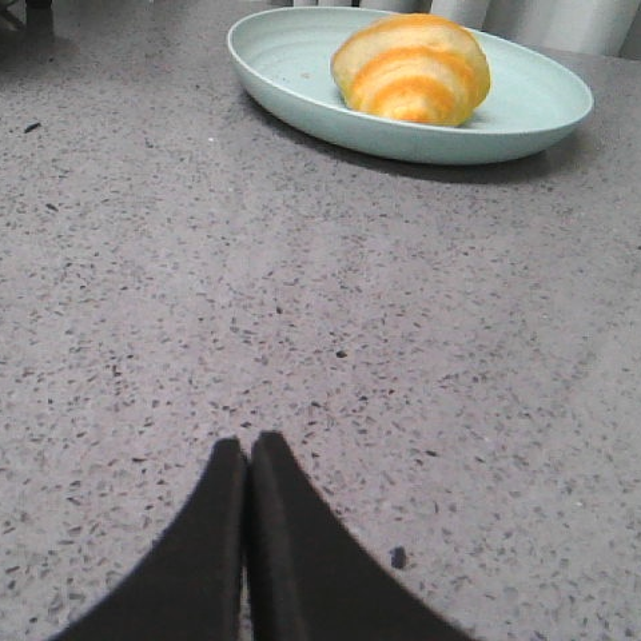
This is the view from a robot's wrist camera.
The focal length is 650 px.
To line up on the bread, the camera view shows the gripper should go up.
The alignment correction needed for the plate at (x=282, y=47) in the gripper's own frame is 2.1 cm to the right and 7.9 cm up.
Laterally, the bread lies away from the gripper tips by 8.1 cm to the right.
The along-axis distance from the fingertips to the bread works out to 24.0 cm.
